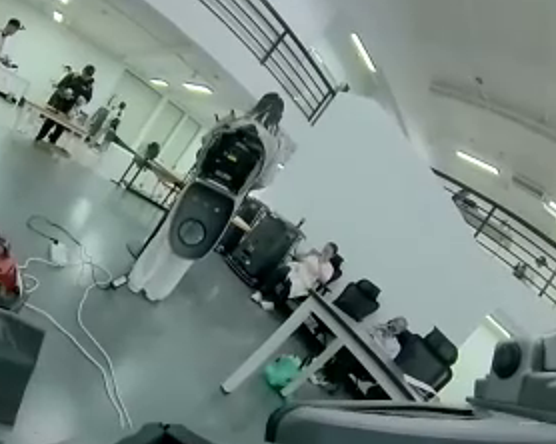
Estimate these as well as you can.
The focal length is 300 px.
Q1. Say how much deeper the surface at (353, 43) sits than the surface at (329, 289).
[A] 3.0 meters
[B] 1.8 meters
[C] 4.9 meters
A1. A

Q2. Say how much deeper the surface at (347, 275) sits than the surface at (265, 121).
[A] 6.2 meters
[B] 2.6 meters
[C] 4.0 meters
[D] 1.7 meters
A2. B

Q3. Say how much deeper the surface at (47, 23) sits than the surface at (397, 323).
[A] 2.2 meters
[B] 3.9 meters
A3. A

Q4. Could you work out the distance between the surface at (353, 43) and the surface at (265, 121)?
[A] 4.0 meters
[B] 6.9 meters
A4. B

